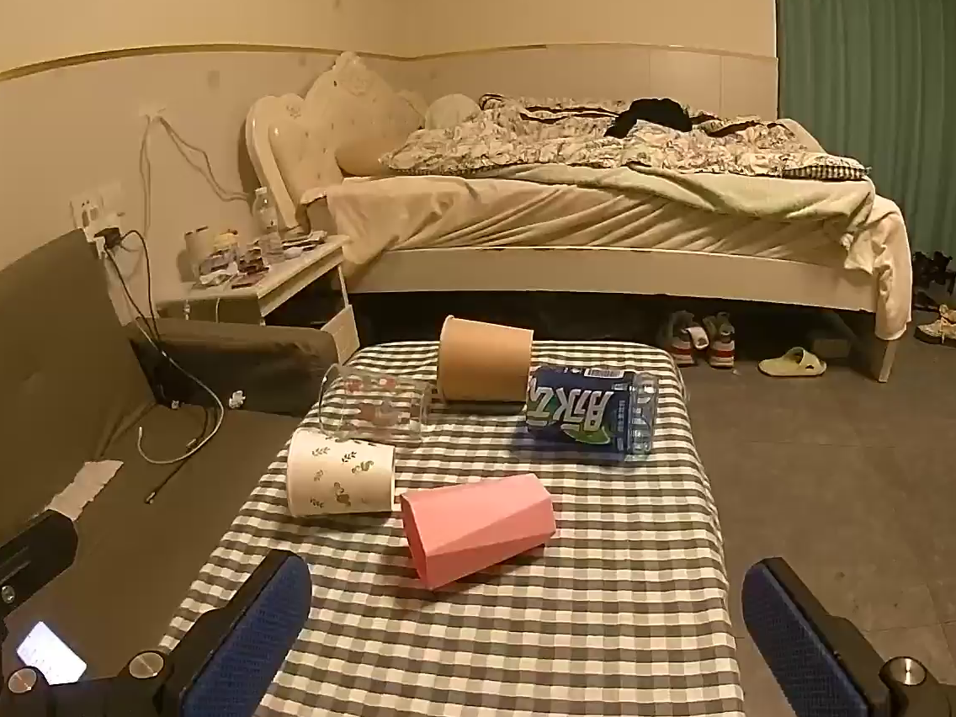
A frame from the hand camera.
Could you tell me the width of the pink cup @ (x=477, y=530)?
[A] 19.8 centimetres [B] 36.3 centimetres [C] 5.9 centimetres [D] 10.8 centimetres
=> [C]
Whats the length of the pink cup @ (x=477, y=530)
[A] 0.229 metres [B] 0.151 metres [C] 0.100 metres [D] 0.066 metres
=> [C]
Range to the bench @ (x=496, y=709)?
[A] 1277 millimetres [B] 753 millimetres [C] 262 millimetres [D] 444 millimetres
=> [C]
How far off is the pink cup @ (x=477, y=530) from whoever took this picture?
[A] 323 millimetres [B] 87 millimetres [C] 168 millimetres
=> [A]
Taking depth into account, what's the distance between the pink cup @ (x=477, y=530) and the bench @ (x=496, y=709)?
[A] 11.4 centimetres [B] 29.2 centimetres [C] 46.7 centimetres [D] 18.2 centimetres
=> [A]
